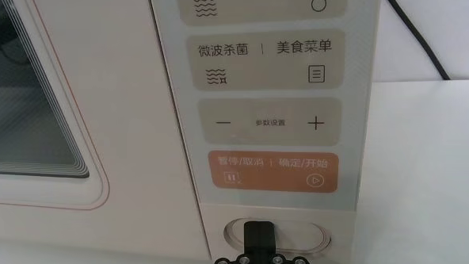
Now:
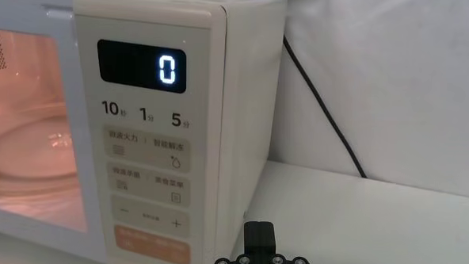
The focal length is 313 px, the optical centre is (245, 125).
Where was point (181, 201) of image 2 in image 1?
[327, 79]
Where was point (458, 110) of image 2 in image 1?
out of view
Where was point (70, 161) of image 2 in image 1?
hidden
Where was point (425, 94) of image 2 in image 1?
out of view
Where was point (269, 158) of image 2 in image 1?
hidden
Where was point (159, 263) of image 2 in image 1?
[284, 197]
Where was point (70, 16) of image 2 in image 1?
out of view
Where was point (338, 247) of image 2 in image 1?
[462, 155]
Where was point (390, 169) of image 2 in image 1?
out of view
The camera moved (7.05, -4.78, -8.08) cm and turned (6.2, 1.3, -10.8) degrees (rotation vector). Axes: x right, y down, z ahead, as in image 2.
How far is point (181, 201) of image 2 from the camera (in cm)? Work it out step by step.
Same point in image 1: (327, 79)
Lens distortion: small
With the camera's turn undone = (327, 79) rotated by (-6.2, -1.3, 10.8) degrees = (323, 128)
Shift in x = 323 − 181 = 142 px
Pixels from centre = 323 − 245 = 78 px
Depth = (focal length × move right − pixels from centre × move ahead) ÷ shift = (313 × 7.05 − 78 × (-8.08)) ÷ 142 = (2206.65 − (-630.24)) ÷ 142 = 2836.89 ÷ 142 = 20.0 cm
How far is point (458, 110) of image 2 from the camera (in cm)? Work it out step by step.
Same point in image 1: out of view, so can't triangulate
Depth by eye ≈ 41.3 cm
